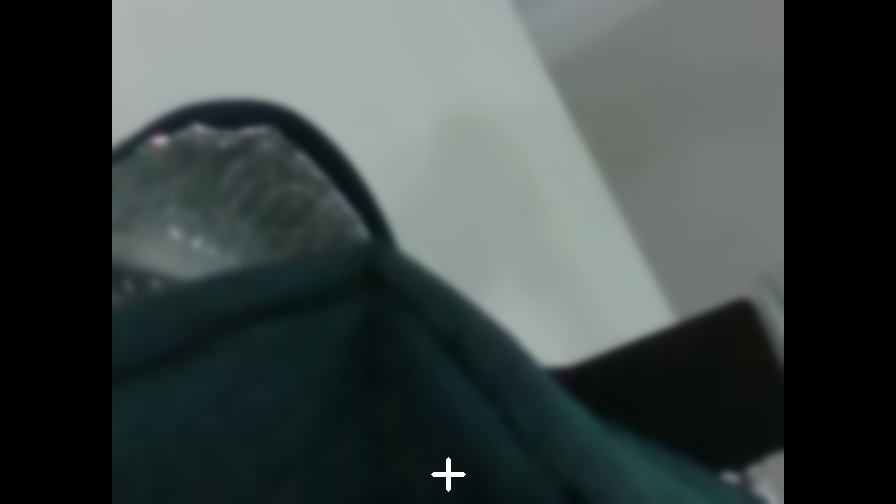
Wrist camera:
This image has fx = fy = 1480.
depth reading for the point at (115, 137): 49cm
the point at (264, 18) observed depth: 61cm
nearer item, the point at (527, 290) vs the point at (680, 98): the point at (527, 290)
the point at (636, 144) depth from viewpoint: 150cm
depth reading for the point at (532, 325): 70cm
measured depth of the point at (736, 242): 151cm
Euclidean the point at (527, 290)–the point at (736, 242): 83cm
